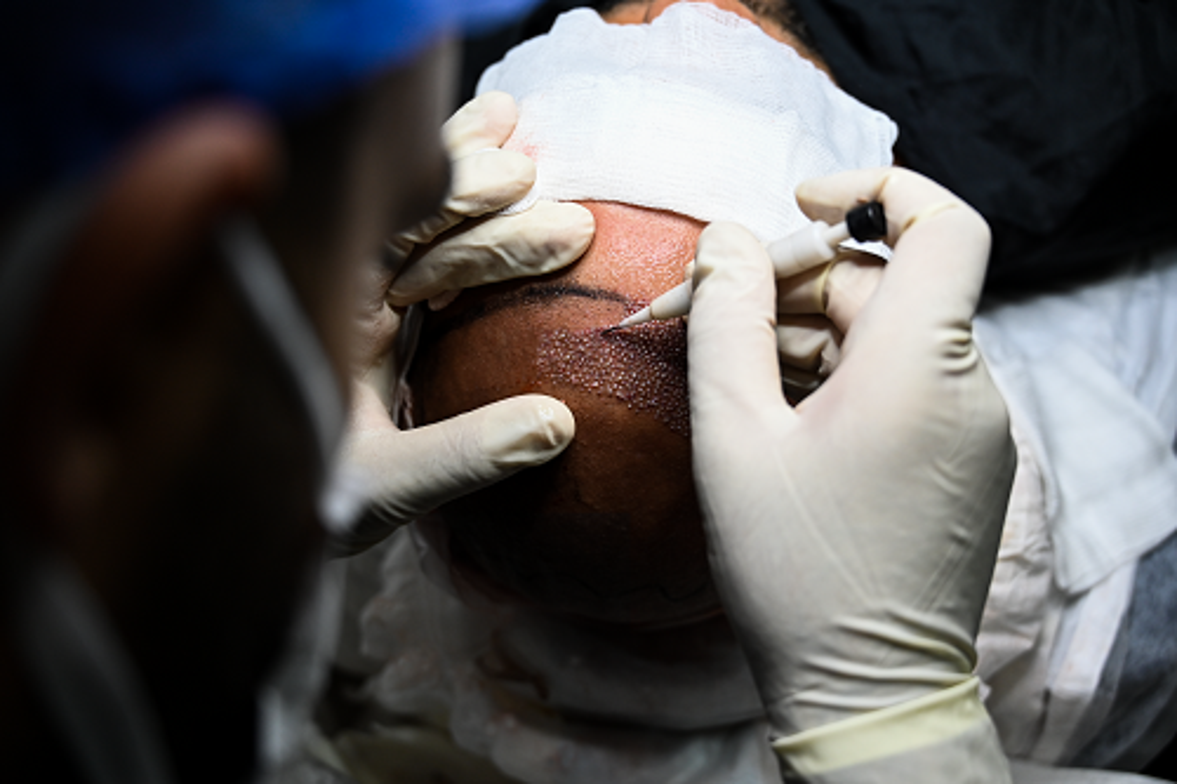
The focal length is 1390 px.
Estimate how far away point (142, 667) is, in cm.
30.2
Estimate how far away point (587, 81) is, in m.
0.495
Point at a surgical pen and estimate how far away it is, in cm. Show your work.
Pixel: (782, 257)
Opposite edges: (606, 330), (886, 215)
Span in pixels = sqrt((886 - 606)^2 + (330 - 215)^2) = 303 px
Real span ≈ 9.5 cm
Distance from the camera = focal length * real span / span in pixels = 1390 * 9.5 / 303 = 43.6 cm
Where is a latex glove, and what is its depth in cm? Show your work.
Pixel: (853, 462)
Opposite edges: (848, 716), (862, 175)
Span in pixels = sqrt((862 - 848)^2 + (716 - 175)^2) = 541 px
Real span ≈ 16.5 cm
Distance from the camera = focal length * real span / span in pixels = 1390 * 16.5 / 541 = 42.4 cm
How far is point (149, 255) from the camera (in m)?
0.277
